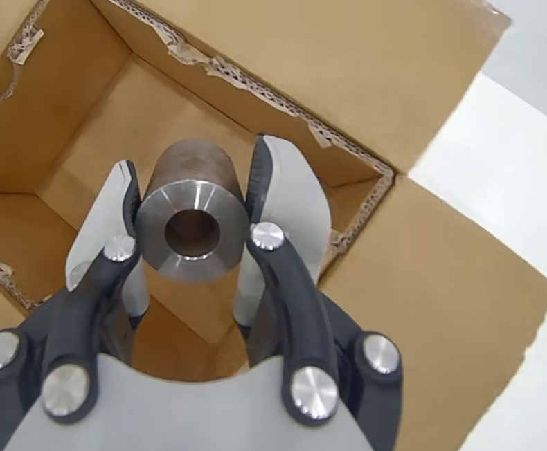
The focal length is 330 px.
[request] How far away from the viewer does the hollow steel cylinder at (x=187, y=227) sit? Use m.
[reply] 0.107 m
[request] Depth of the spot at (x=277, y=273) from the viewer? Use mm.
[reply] 82 mm
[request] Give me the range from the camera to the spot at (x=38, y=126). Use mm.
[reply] 292 mm
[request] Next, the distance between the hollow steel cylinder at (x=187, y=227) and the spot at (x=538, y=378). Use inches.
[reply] 17.6 in
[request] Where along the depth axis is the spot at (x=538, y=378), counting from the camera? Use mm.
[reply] 399 mm
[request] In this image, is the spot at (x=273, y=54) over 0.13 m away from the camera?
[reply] Yep
